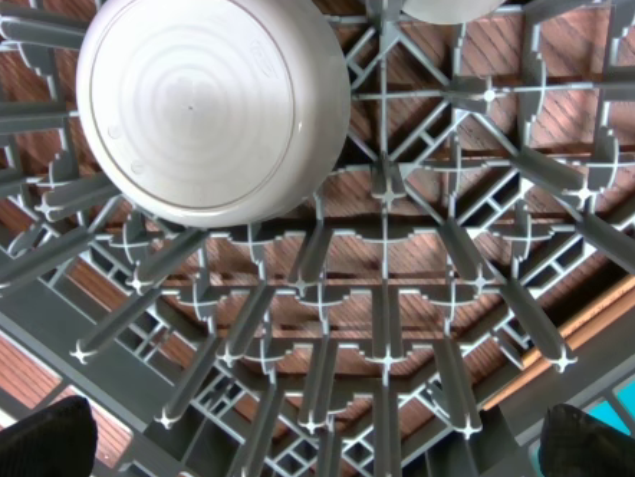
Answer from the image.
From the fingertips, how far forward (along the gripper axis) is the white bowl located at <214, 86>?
11.3 centimetres
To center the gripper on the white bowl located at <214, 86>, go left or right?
Left
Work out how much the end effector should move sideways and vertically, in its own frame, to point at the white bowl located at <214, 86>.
3.9 centimetres left, then 5.3 centimetres up
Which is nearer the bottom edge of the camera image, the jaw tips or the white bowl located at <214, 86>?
The jaw tips
